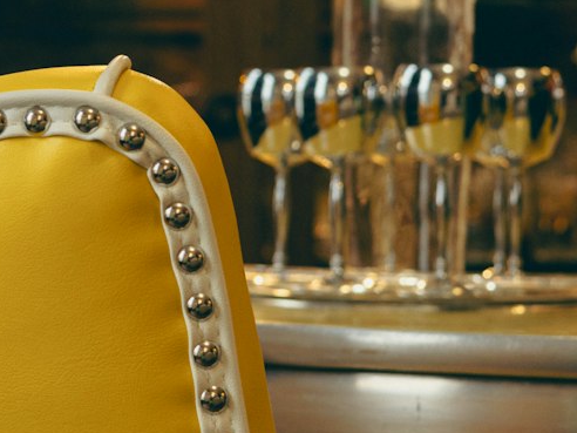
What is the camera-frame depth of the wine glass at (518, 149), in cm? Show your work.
Opposite edges: (527, 68), (508, 278)
Physical size across the view: about 15.3 cm
Size in pixels = sqrt((527 - 508)^2 + (278 - 68)^2) = 211 px
Focal length: about 1620 px
Distance from the camera = focal length * physical size / size in pixels = 1620 * 15.3 / 211 = 117.5 cm
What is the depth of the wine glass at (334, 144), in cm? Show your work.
Opposite edges: (338, 67), (338, 279)
Physical size across the view: about 15.0 cm
Size in pixels = 279 - 67 = 212 px
Distance from the camera = focal length * physical size / size in pixels = 1620 * 15.0 / 212 = 114.6 cm
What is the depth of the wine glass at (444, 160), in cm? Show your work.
Opposite edges: (441, 63), (441, 282)
Physical size across the view: about 15.2 cm
Size in pixels = 282 - 63 = 219 px
Distance from the camera = focal length * physical size / size in pixels = 1620 * 15.2 / 219 = 112.4 cm
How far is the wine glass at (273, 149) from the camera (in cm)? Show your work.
Opposite edges: (266, 70), (279, 272)
Physical size across the view: about 14.9 cm
Size in pixels = sqrt((279 - 266)^2 + (272 - 70)^2) = 202 px
Distance from the camera = focal length * physical size / size in pixels = 1620 * 14.9 / 202 = 119.5 cm
